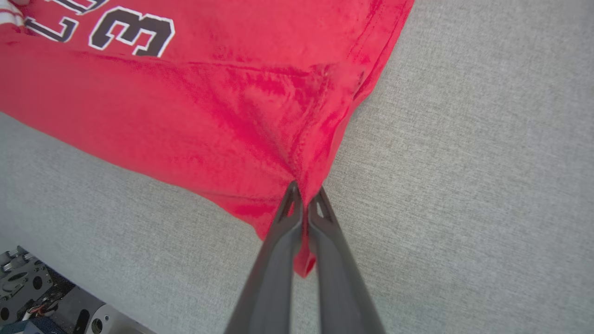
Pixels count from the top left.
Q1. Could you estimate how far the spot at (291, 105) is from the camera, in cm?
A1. 13.5 cm

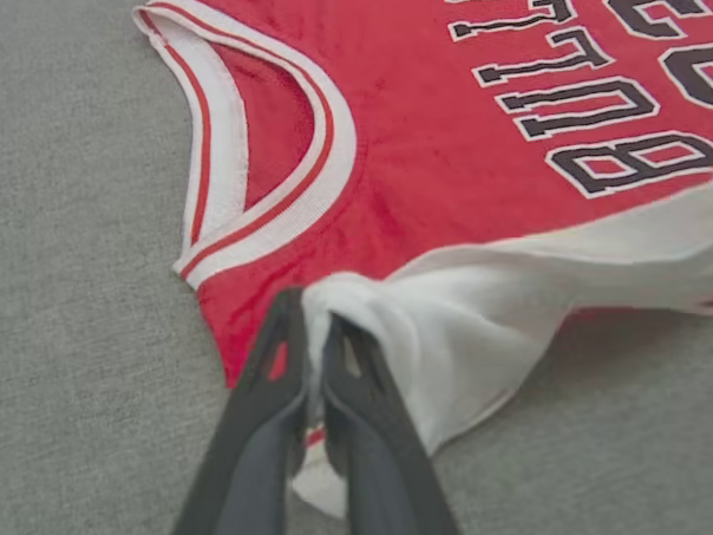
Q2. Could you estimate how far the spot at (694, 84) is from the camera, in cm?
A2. 26.0 cm

